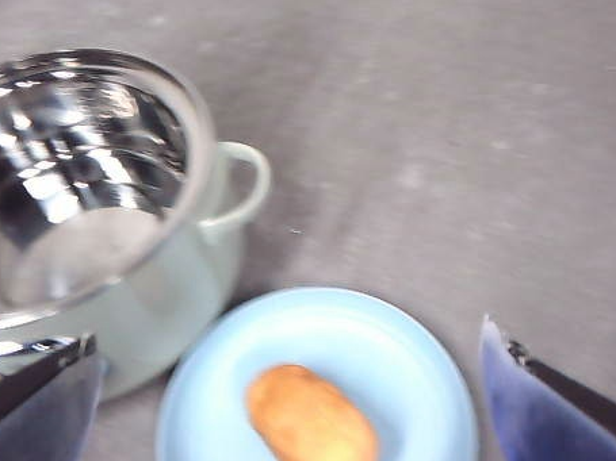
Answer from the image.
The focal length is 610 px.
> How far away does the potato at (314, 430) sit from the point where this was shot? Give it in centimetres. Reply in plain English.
From where the picture was taken, the potato at (314, 430) is about 35.3 cm away.
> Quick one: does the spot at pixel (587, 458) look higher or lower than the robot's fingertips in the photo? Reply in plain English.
In the photo, the spot at pixel (587, 458) appears lower than the robot's fingertips.
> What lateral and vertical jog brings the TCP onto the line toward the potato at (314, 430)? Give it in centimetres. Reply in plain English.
To face the potato at (314, 430) head-on, the hand should translate 1.3 cm right and 16.2 cm down.
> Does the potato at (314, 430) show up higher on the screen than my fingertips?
No.
